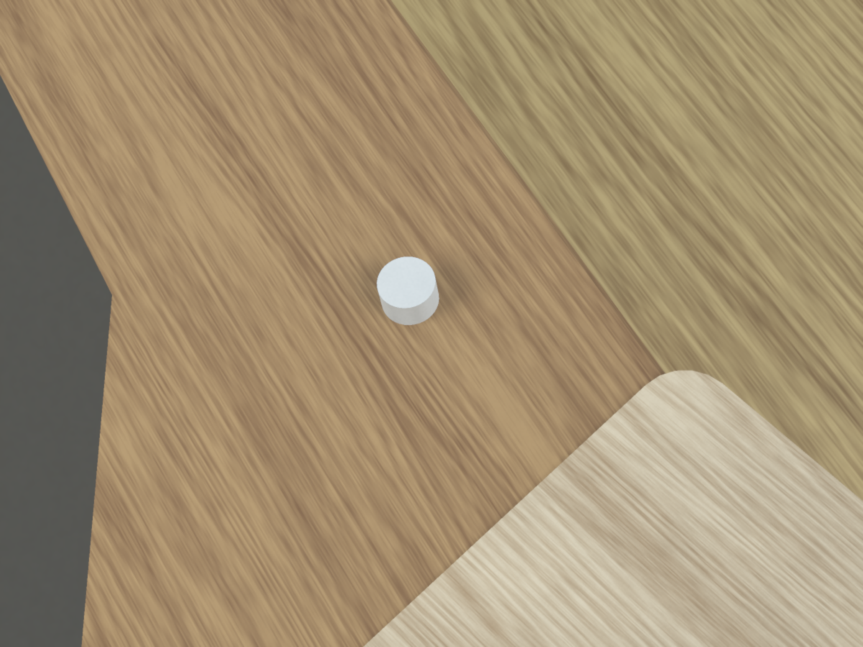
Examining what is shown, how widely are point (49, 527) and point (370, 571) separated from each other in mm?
183

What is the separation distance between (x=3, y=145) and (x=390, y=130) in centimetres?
27.6

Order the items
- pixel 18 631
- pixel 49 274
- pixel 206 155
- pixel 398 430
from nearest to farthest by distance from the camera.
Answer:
pixel 18 631 → pixel 49 274 → pixel 398 430 → pixel 206 155

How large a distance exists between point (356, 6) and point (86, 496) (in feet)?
0.955

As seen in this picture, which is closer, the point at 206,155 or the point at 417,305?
the point at 417,305

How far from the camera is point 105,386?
0.643 meters

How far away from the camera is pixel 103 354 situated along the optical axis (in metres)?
0.488

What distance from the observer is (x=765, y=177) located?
1585mm

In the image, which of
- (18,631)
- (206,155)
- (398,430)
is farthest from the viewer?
(206,155)

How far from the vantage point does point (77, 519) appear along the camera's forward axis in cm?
45.7

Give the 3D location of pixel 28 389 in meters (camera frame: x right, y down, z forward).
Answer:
(-0.087, 0.014, 0.424)

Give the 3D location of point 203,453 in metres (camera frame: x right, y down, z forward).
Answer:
(-0.073, 0.042, 0.627)

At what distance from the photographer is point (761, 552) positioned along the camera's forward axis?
0.591m

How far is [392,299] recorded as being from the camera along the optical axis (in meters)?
0.633

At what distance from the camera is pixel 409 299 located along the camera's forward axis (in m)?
0.633

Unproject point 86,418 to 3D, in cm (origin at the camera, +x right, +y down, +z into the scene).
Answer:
(-8.3, 2.3, 47.0)

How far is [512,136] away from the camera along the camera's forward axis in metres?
1.630

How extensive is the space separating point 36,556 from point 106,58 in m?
0.320

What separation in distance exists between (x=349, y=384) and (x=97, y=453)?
166mm

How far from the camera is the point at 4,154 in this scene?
0.416 m

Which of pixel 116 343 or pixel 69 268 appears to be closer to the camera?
pixel 69 268

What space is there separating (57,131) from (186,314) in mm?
92

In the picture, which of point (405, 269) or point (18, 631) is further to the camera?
point (405, 269)
